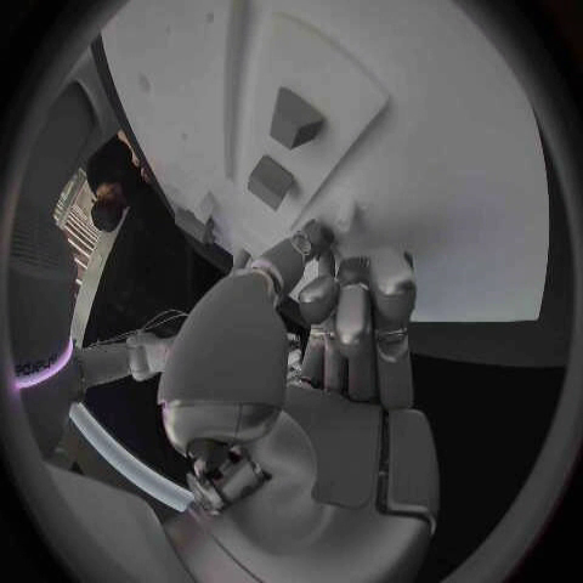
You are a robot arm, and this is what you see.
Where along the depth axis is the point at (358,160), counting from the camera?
Roughly 2.7 in.

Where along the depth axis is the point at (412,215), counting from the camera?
Roughly 2.9 in.

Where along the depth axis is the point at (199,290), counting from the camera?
Roughly 48.1 in.

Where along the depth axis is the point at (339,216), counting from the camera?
Roughly 3.4 in.

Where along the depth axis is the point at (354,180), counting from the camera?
Roughly 3.1 in.

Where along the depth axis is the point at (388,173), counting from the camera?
Roughly 2.6 in.

